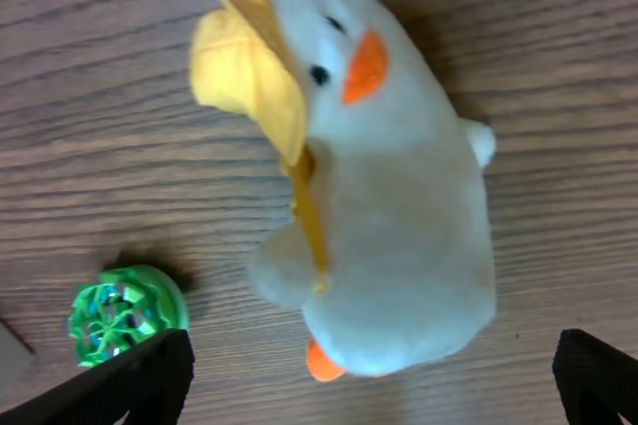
<question>From the camera's view, to reach the yellowish-white toy located at (x=308, y=64), which way must the green round toy located at (x=130, y=307) travel horizontally?
Options: left | right</question>
<answer>right</answer>
<question>Can you tell me whether moving the gripper 13 cm forward would bring its fingertips beyond the green round toy located at (x=130, y=307)?
Options: No | Yes</question>
<answer>Yes</answer>
<question>The green round toy located at (x=130, y=307) stays put while the yellowish-white toy located at (x=308, y=64) is moved to it. Is that move closer to the camera or farther from the camera?
Options: farther | closer</question>
<answer>farther</answer>
<question>Which way, up or down in the image, would the yellowish-white toy located at (x=308, y=64) have to slide to end up at the green round toy located at (x=130, y=307)?
Options: up | down</question>
<answer>down</answer>
